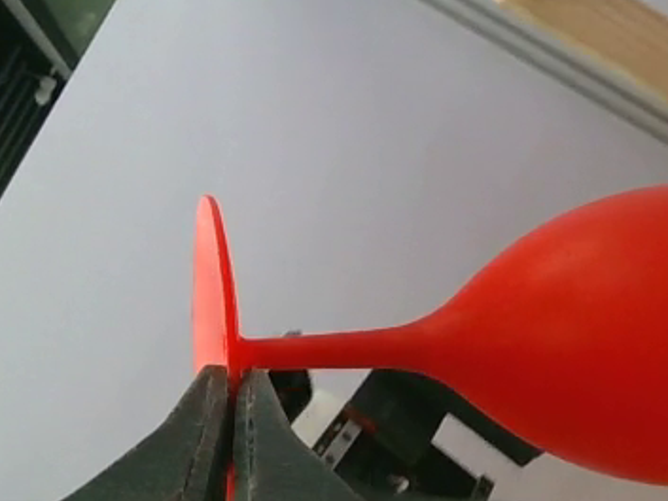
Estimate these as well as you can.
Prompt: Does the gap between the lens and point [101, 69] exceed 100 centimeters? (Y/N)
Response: N.

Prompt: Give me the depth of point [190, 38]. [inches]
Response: 34.1 inches.

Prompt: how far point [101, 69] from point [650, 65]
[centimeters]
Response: 58.9 centimeters.

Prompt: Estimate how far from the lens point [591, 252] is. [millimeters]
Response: 174 millimeters.

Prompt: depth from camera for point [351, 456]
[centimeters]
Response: 39.2 centimeters.

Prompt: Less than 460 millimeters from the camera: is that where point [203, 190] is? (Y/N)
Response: N.

